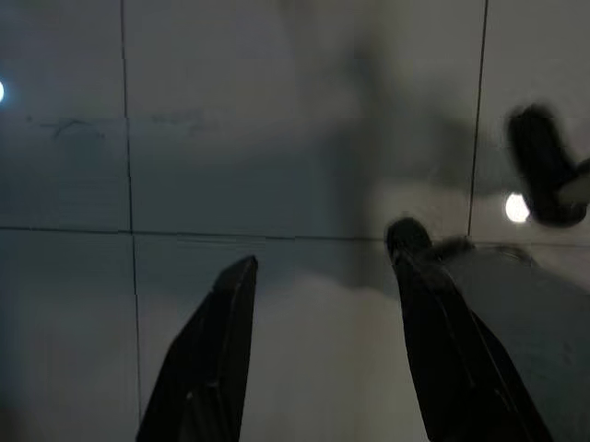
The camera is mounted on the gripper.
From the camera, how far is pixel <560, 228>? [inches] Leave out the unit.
22.8
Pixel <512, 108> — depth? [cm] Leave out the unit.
59.9
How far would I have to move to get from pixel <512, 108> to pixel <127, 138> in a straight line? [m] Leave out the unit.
0.683
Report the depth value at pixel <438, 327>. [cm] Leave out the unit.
8.1
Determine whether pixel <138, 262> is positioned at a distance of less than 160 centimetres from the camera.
yes
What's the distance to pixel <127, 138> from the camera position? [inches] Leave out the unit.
28.5
